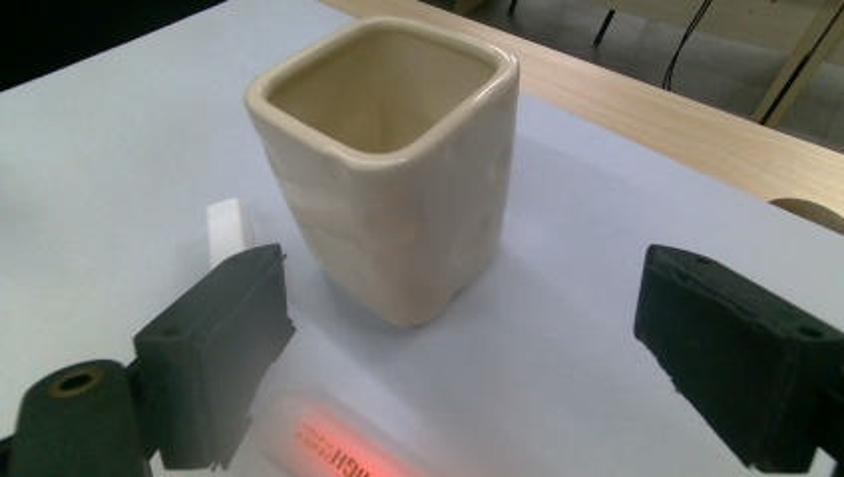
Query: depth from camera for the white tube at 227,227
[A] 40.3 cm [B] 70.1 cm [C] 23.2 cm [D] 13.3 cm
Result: [C]
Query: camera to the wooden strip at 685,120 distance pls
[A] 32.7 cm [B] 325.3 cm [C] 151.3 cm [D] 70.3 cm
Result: [A]
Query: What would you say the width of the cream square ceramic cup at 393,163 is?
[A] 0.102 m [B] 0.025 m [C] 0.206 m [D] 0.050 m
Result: [A]
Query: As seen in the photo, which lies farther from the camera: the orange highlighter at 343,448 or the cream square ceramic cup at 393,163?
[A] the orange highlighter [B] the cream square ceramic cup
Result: [A]
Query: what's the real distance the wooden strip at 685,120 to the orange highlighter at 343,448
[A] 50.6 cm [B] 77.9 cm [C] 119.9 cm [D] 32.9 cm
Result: [D]
